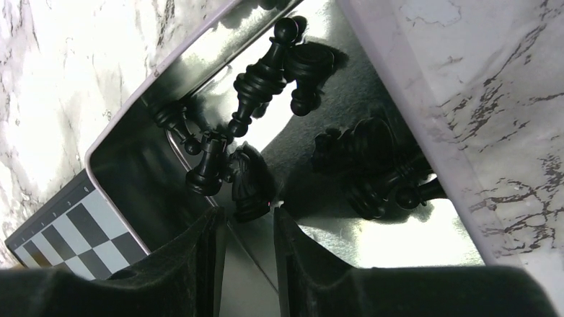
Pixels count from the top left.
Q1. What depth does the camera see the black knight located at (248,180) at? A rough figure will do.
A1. About 14 centimetres from the camera.

